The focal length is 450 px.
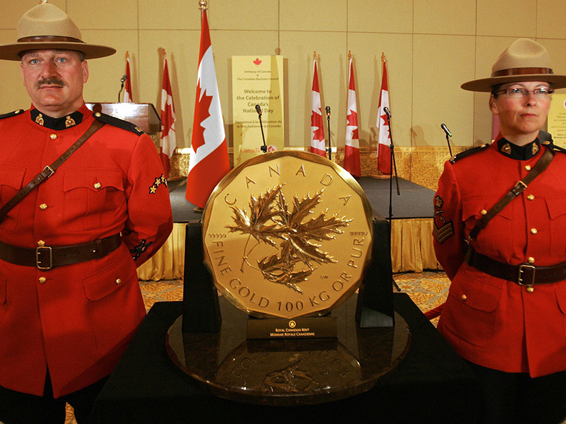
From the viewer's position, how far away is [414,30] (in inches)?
264

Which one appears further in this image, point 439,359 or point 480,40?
point 480,40

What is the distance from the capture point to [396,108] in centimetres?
684

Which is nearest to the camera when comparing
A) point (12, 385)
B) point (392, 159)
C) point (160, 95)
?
point (12, 385)

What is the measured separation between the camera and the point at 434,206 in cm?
155

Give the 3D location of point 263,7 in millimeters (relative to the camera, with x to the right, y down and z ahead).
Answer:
(-282, -2896, 6390)

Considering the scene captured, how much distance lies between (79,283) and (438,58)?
264 inches

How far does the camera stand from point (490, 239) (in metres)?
1.34

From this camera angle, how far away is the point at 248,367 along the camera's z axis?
3.00 ft

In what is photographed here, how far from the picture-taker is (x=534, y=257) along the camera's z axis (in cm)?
133

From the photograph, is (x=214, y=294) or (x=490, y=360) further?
(x=490, y=360)

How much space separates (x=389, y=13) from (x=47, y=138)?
249 inches

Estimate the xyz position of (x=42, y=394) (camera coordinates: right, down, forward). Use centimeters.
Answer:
(-67, 51, 125)

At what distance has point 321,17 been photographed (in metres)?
6.51

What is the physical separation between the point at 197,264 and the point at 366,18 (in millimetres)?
6419

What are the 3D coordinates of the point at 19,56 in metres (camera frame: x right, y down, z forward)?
(-0.79, -0.47, 1.34)

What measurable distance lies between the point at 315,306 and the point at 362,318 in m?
0.14

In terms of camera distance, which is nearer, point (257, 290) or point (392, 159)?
point (257, 290)

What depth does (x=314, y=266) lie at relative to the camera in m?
1.03

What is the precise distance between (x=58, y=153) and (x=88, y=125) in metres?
0.14

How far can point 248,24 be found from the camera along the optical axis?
252 inches

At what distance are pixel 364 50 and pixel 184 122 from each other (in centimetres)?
283

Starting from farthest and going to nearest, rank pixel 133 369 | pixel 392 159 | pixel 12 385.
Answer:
pixel 392 159
pixel 12 385
pixel 133 369
